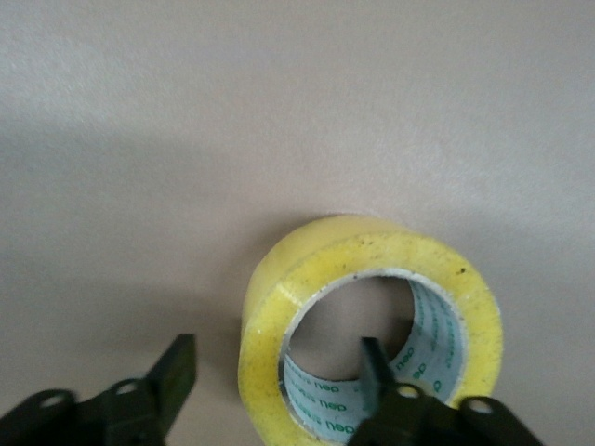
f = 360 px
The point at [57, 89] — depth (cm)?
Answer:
The camera is 15.2 centimeters from the point at [57, 89].
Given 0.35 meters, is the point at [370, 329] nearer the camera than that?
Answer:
Yes
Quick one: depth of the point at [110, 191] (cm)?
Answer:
Maybe 16.1 centimeters.
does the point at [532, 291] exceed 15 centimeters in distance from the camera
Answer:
Yes
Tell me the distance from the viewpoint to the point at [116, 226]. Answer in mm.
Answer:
It's roughly 164 millimeters from the lens.
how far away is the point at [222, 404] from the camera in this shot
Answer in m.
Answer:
Roughly 0.185 meters.
